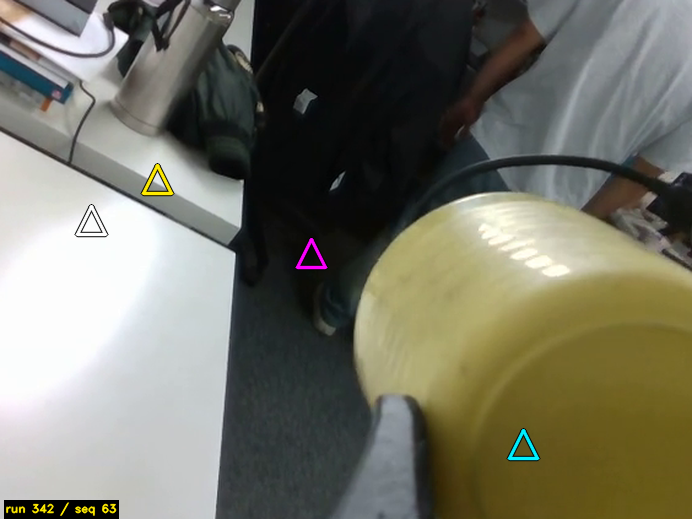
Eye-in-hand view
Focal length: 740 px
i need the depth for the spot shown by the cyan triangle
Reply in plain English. From where the picture was taken, the spot shown by the cyan triangle is about 0.10m away.
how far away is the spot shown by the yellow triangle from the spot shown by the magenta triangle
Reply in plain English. The distance from the spot shown by the magenta triangle to the spot shown by the yellow triangle is 1.40m.
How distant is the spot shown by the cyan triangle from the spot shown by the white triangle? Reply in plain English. Going straight from the spot shown by the white triangle to the spot shown by the cyan triangle covers 0.78m.
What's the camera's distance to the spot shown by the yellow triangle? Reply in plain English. The range from the camera to the spot shown by the yellow triangle is 0.95m.
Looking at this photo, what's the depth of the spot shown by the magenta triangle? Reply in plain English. The estimated depth of the spot shown by the magenta triangle from the camera is 2.35m.
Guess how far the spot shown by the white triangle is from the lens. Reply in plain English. The spot shown by the white triangle has a depth from the camera of 0.82m.
